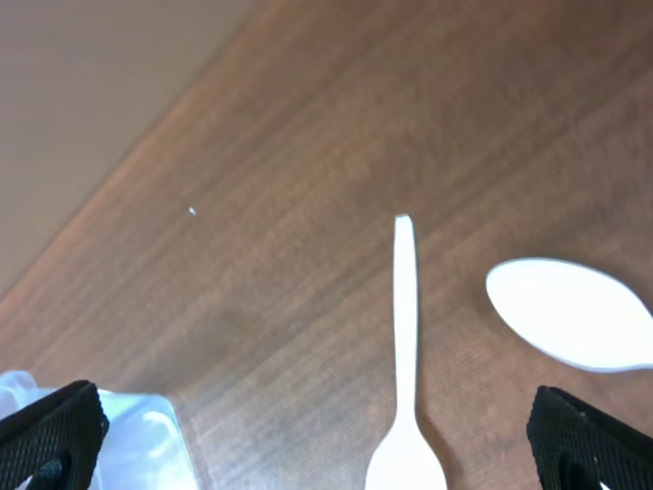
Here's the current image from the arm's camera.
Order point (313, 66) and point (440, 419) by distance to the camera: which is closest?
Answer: point (440, 419)
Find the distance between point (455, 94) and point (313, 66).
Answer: 10.8 cm
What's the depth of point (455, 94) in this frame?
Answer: 24.7 cm
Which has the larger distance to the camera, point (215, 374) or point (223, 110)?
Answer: point (223, 110)
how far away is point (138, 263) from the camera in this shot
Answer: 33.9 cm
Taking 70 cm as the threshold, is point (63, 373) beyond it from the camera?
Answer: no
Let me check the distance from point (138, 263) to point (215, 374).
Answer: 12.1 cm
